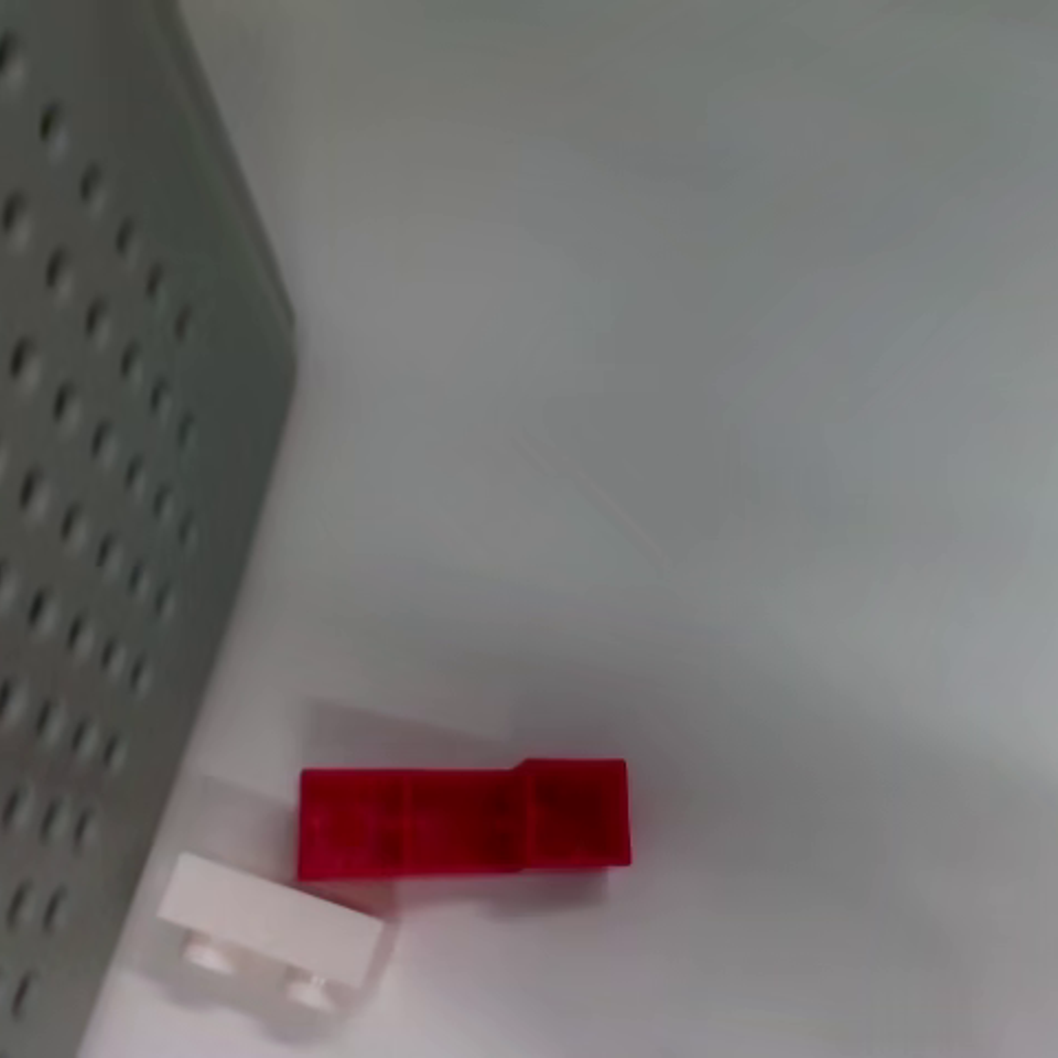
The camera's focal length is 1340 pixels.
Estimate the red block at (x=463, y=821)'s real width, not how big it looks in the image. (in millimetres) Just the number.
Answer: 15
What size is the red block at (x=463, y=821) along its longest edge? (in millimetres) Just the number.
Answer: 47
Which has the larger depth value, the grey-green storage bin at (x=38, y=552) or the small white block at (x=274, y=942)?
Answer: small white block
